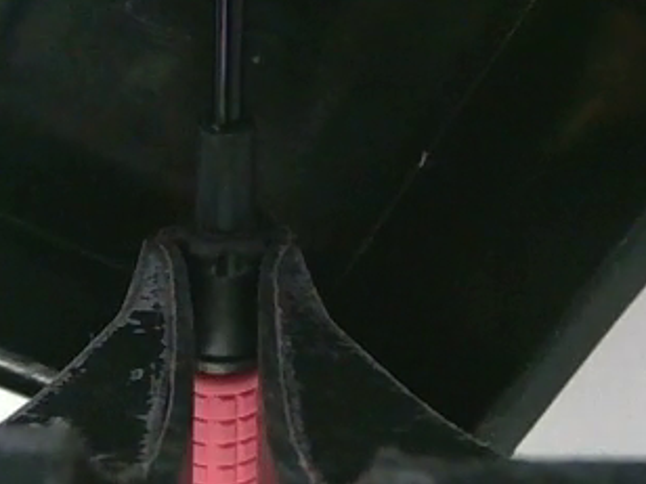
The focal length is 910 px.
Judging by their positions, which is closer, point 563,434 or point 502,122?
point 502,122

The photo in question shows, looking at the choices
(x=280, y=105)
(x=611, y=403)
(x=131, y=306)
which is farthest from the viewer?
(x=611, y=403)

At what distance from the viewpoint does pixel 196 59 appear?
8.03 inches

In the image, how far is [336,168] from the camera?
22.2 centimetres

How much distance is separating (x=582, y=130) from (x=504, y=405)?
53 mm

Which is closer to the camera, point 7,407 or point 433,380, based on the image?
point 433,380

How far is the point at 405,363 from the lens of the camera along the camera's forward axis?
0.644ft

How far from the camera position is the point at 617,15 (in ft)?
0.579

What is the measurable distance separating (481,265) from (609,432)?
129 millimetres

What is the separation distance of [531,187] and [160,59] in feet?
0.285

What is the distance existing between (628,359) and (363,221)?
0.323 feet

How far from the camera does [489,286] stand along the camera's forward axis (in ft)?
0.585

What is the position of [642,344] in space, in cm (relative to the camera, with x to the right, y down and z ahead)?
(9.1, 2.9, 27.4)

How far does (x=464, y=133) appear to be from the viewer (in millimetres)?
215

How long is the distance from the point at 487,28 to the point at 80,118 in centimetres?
9.7

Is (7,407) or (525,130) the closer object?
(525,130)

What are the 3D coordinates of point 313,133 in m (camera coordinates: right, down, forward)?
(-0.003, -0.026, 0.217)

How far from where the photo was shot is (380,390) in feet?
0.290

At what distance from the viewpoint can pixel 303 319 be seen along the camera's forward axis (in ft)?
0.349

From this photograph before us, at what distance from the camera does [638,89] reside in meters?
0.163

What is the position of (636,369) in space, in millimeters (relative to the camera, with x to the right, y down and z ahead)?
(91, 37, 279)

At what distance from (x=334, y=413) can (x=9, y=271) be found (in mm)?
147

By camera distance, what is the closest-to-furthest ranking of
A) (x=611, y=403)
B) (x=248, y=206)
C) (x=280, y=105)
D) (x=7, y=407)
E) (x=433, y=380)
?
(x=248, y=206), (x=433, y=380), (x=280, y=105), (x=7, y=407), (x=611, y=403)
